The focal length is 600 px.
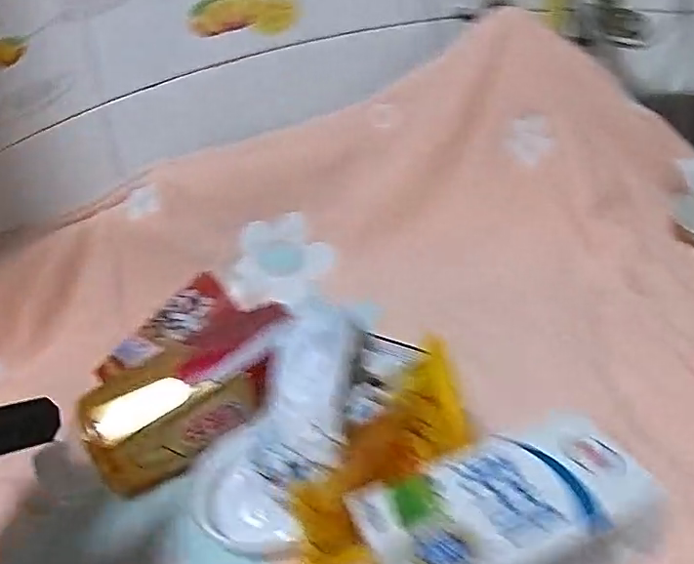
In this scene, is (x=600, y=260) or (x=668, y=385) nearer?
(x=668, y=385)

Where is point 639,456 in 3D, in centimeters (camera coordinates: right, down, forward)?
(14.1, 8.0, 25.7)

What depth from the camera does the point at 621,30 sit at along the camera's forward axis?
556mm

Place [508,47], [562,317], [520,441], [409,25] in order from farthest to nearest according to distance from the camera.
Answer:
[409,25] > [508,47] > [562,317] > [520,441]

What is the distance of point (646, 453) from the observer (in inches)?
10.12

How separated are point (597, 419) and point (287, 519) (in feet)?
0.56

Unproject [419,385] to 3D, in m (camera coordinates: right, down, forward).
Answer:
(0.030, 0.044, 0.250)

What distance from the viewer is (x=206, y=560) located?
0.891ft

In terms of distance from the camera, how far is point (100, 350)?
1.718ft

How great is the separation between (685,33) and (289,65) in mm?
466

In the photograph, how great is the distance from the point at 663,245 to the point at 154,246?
44.5 centimetres

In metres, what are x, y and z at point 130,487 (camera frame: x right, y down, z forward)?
(-0.131, 0.112, 0.322)

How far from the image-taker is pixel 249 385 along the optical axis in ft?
1.08

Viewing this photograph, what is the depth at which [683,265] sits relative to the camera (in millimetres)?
416

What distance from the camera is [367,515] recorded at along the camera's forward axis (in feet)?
0.70

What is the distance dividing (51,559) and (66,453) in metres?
0.11

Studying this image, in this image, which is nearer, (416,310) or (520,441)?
(520,441)

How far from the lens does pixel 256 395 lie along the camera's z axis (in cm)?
33.1

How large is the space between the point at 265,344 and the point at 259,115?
1.022 feet

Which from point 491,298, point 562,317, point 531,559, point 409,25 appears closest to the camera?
point 531,559

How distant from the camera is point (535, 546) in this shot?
180 millimetres

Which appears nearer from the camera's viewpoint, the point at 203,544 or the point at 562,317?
the point at 203,544

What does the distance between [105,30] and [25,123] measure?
11.2 centimetres
